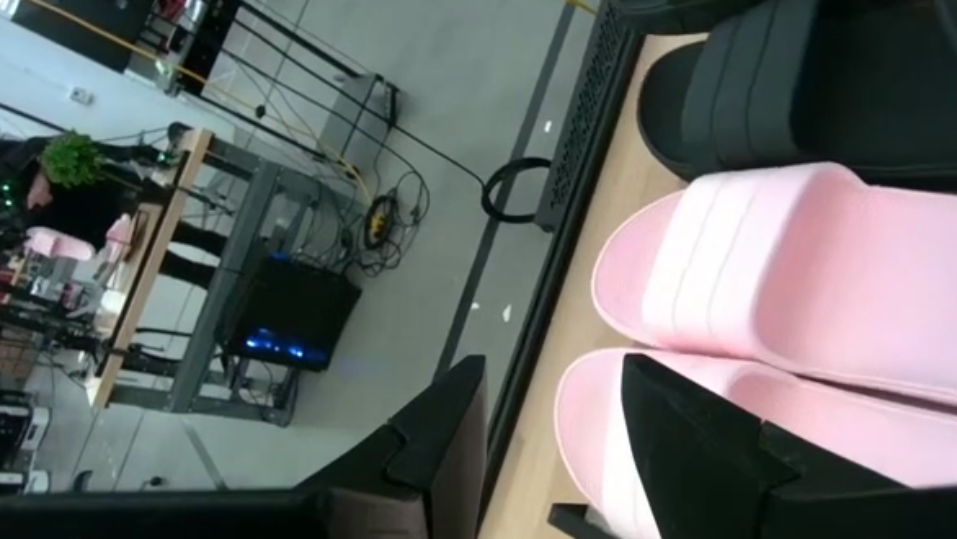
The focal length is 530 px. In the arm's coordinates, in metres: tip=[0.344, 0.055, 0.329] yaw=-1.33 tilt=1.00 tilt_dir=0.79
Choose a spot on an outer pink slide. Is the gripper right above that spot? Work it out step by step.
Outer pink slide: at (856, 430)
Spot straight below the gripper: (771, 454)
Gap right in the picture ≈ 0.032 m
Gap up in the picture ≈ 0.006 m
Picture right, in the arm's axes = (cos(yaw), sin(yaw)) = (cos(-1.33), sin(-1.33)) = (0.238, -0.971)
Picture up, in the arm's axes = (-sin(yaw), cos(yaw)) = (0.971, 0.238)
Move = gap right * picture right + gap up * picture up = 0.032 * (0.238, -0.971) + 0.006 * (0.971, 0.238) = (0.013, -0.030) m
Target = tip + move = (0.344, 0.055) + (0.013, -0.030) = (0.357, 0.025) m
Length of the move = sqrt(0.013^2 + (-0.030)^2) = 0.033 m
Lined up (within 0.02 m)? 0.033 >= 0.02, so no
